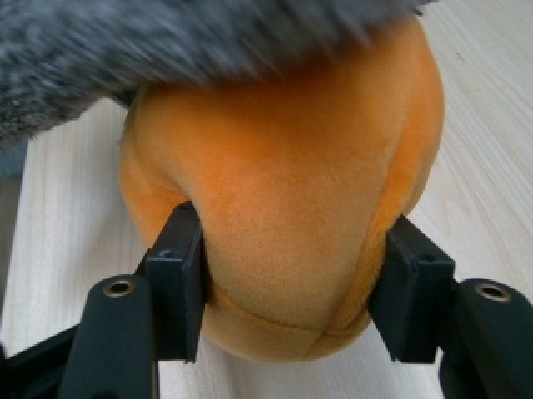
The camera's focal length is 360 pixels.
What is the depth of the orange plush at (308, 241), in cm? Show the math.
Actual span ≈ 6.4 cm
Edge pixels: (266, 81), (337, 348)
Span in the image = sqrt((337 - 266)^2 + (348 - 81)^2) = 276 px
Distance = focal length * actual span / span in the image = 360 * 6.4 / 276 = 8.3 cm
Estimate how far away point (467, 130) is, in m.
0.27
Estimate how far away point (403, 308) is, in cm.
7.2
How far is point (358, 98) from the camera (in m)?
0.08
